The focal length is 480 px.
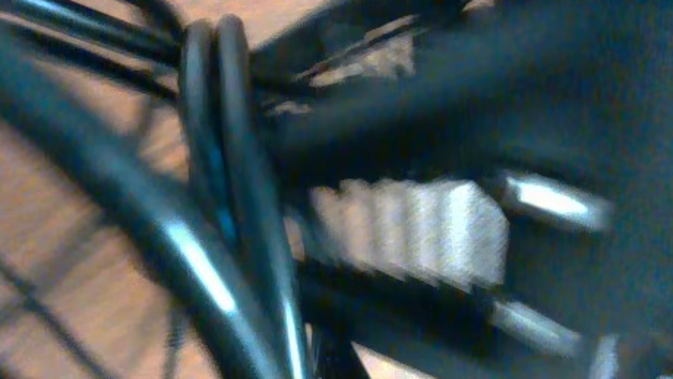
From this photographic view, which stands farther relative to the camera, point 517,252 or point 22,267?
point 22,267

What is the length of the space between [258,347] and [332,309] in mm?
32

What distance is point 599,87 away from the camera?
0.050 m

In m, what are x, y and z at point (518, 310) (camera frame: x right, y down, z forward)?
(0.029, 0.019, 0.078)

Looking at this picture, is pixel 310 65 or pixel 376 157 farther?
pixel 310 65

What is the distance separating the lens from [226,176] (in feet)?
0.215

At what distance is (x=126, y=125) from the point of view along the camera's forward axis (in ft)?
0.919

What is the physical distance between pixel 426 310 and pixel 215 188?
41mm

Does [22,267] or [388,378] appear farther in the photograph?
[388,378]

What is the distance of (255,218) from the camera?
0.063m

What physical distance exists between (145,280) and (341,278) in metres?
0.222

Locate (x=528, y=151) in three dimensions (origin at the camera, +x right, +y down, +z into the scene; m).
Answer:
(0.022, -0.004, 0.056)

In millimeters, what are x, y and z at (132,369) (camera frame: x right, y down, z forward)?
(-116, 102, 267)

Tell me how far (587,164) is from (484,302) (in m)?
0.035

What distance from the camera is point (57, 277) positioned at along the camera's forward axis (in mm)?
260

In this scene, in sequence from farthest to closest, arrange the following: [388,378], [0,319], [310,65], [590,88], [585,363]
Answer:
[388,378] > [0,319] > [310,65] > [585,363] > [590,88]

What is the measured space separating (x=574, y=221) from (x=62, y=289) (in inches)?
10.83

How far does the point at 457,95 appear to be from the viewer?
0.057 meters

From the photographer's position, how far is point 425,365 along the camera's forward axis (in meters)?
0.082

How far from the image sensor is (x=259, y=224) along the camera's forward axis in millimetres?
63

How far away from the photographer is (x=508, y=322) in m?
0.079

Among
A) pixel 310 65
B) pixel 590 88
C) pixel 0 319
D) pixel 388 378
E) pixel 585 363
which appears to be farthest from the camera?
pixel 388 378
